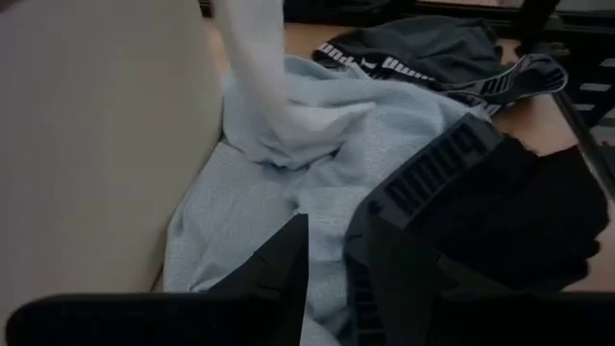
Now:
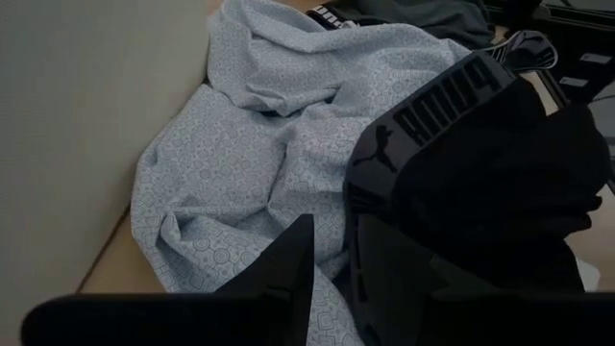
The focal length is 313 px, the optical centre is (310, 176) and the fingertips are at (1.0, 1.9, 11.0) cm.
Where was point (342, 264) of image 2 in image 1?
[346, 319]
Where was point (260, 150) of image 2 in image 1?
[272, 207]
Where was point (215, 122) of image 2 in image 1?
[232, 181]
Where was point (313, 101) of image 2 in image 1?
[319, 156]
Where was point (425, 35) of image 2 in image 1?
[418, 95]
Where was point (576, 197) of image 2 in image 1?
[572, 249]
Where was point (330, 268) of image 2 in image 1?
[333, 323]
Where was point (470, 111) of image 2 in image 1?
[459, 176]
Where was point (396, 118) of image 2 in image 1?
[387, 190]
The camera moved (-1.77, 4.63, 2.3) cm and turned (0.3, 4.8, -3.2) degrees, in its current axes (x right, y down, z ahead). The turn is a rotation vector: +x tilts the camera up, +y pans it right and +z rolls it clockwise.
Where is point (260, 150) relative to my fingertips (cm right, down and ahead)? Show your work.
In image 1: (272, 207)
Lens distortion: small
Without the rotation = (272, 207) rotated by (-0.3, -4.8, 3.2) degrees = (243, 206)
Shift in y = 206 - 150 = 56 px
Pixels from centre = 206 - 176 = 30 px
Depth = (focal length * move down - pixels from centre * move ahead) / shift = (313 * 4.63 - 30 * 2.3) / 56 = (1449.19 - 69) / 56 = 1380.19 / 56 = 24.6 cm
Right of the camera = (x - centre x) * depth / focal length = (260 - 310) * 24.6 / 313 = -3.9 cm
Down from the camera = (y - centre y) * depth / focal length = (150 - 176) * 24.6 / 313 = -2.0 cm
From the fingertips = (right, down, depth) - fingertips = (-3.9, -2.0, 24.6) - (1.0, 1.9, 11.0) = (-4.9, -3.9, 13.6) cm
Between the fingers? no
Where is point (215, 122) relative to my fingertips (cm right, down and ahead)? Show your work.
In image 1: (232, 181)
Lens distortion: small
Without the rotation = (232, 181) rotated by (-0.3, -4.8, 3.2) degrees = (203, 178)
Shift in y = 178 - 122 = 56 px
Pixels from centre = 178 - 176 = 2 px
Depth = (focal length * move down - pixels from centre * move ahead) / shift = (313 * 4.63 - 2 * 2.3) / 56 = (1449.19 - 4.6) / 56 = 1444.59 / 56 = 25.8 cm
Right of the camera = (x - centre x) * depth / focal length = (215 - 310) * 25.8 / 313 = -7.8 cm
Down from the camera = (y - centre y) * depth / focal length = (122 - 176) * 25.8 / 313 = -4.5 cm
From the fingertips = (right, down, depth) - fingertips = (-7.8, -4.5, 25.8) - (1.0, 1.9, 11.0) = (-8.8, -6.4, 14.8) cm
Between the fingers? no
